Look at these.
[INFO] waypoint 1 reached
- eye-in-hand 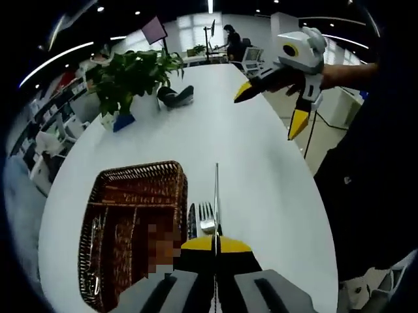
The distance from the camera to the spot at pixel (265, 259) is 187 mm.
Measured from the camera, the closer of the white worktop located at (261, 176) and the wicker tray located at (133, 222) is the wicker tray.
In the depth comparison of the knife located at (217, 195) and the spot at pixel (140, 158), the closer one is the knife located at (217, 195).
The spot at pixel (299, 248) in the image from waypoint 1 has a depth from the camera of 189 mm.
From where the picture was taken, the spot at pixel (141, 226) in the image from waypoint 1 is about 215 mm away.
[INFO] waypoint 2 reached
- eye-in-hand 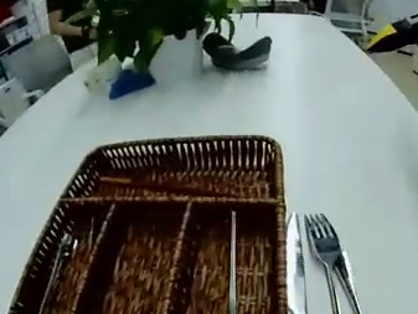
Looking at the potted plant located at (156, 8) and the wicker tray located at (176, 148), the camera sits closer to the wicker tray.
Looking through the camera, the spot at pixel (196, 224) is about 243 mm away.
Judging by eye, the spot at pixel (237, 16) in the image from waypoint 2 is 1365 mm from the camera.
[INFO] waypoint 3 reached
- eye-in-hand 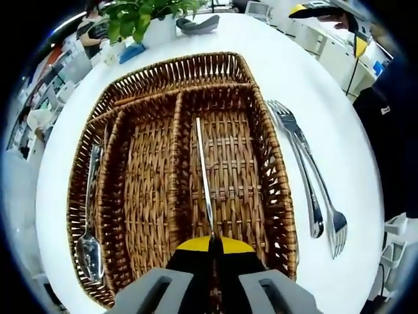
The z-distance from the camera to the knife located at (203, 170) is 140 mm.
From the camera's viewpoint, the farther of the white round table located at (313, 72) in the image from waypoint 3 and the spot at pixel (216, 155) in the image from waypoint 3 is the white round table located at (313, 72) in the image from waypoint 3.
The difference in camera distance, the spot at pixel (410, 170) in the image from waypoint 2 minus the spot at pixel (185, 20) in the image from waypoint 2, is -185 mm.
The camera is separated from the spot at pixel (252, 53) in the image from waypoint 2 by 567 mm.
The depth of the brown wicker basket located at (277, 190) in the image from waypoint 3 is 97 mm.
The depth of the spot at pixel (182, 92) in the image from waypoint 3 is 135 mm.
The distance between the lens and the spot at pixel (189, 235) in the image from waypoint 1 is 224 mm.
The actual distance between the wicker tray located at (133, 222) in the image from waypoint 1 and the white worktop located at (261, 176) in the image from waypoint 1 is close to 272 mm.
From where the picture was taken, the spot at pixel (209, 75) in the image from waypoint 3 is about 196 mm away.
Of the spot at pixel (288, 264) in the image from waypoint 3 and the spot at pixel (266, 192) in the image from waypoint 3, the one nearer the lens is the spot at pixel (288, 264) in the image from waypoint 3.
